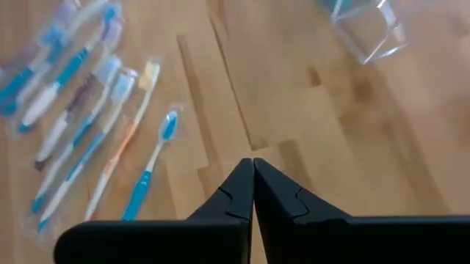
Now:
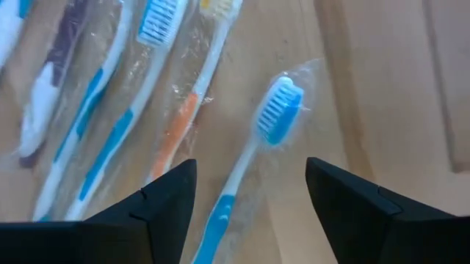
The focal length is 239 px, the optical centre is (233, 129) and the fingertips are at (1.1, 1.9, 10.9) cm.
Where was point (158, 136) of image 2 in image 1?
[115, 144]
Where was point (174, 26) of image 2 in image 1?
[126, 93]
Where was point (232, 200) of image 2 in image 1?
[149, 174]
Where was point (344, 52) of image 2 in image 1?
[200, 99]
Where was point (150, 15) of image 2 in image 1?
[117, 87]
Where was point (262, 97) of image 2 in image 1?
[162, 121]
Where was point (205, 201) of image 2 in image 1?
[135, 178]
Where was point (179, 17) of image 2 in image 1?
[129, 88]
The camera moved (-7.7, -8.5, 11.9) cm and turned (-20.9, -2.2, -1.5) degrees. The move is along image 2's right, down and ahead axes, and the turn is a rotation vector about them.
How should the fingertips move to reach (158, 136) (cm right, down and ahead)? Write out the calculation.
Match in image 1: (115, 144)
Lens distortion: small
Corrected for the turn = (115, 144) rotated by (20.9, 2.2, 1.5) degrees = (122, 52)
Disparity in y = 52 - 136 = -84 px
Pixels from centre = 52 - 129 = -77 px
Depth = (focal length × move down - pixels from centre × move ahead) / disparity = (239 × (-8.5) - (-77) × 11.9) / (-84) = (-2031.5 - (-916.3)) / (-84) = -1115.2 / (-84) = 13.3 cm
Right of the camera = (x - centre x) × depth / focal length = (158 - 233) × 13.3 / 239 = -4.2 cm
Down from the camera = (y - centre y) × depth / focal length = (136 - 129) × 13.3 / 239 = 0.4 cm
From the fingertips = (right, down, depth) - fingertips = (-4.2, 0.4, 13.3) - (1.1, 1.9, 10.9) = (-5.3, -1.5, 2.4) cm
Between the fingers? no
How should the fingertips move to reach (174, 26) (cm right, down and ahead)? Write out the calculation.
Match in image 1: (126, 93)
Lens distortion: small
Corrected for the turn = (126, 93) rotated by (20.9, 2.2, 1.5) degrees = (126, -8)
Disparity in x = 126 - 174 = -48 px
Pixels from centre = 126 - 233 = -107 px
Depth = (focal length × move right - pixels from centre × move ahead) / disparity = (239 × (-7.7) - (-107) × 11.9) / (-48) = (-1840.3 - (-1273.3)) / (-48) = -567 / (-48) = 11.8 cm
Right of the camera = (x - centre x) × depth / focal length = (174 - 233) × 11.8 / 239 = -2.9 cm
Down from the camera = (y - centre y) × depth / focal length = (26 - 129) × 11.8 / 239 = -5.1 cm
From the fingertips = (right, down, depth) - fingertips = (-2.9, -5.1, 11.8) - (1.1, 1.9, 10.9) = (-4.0, -7.0, 0.9) cm
Between the fingers? no
